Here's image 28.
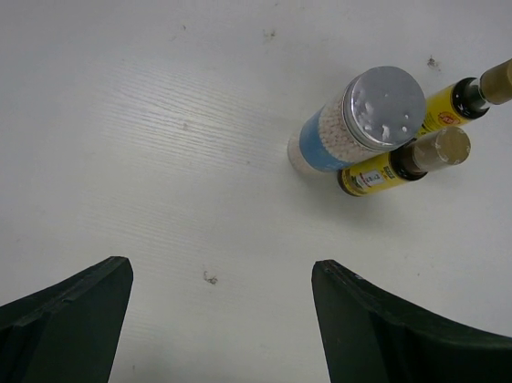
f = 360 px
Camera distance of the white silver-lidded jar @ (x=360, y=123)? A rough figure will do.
9 inches.
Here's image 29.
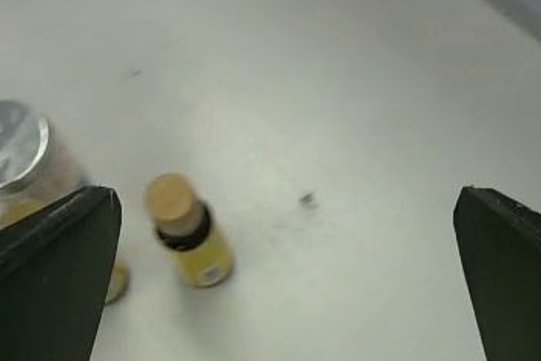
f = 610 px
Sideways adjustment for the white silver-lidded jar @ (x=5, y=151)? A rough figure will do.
For the white silver-lidded jar @ (x=5, y=151): 6 inches to the left.
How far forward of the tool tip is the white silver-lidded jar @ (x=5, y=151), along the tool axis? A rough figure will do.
Still 5 inches.
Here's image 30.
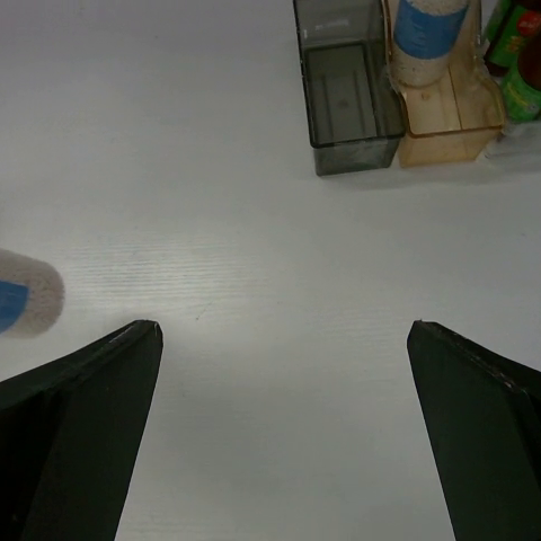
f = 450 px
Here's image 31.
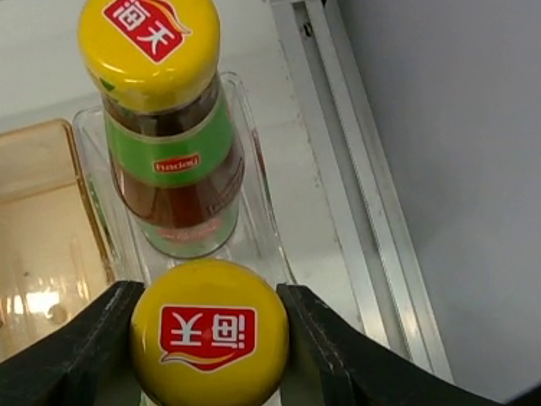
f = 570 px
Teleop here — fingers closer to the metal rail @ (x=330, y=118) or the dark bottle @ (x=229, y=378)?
Go with the dark bottle.
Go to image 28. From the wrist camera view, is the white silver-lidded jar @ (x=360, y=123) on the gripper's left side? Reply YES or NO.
NO
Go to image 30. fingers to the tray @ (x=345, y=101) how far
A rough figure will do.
The tray @ (x=345, y=101) is 14 inches away.
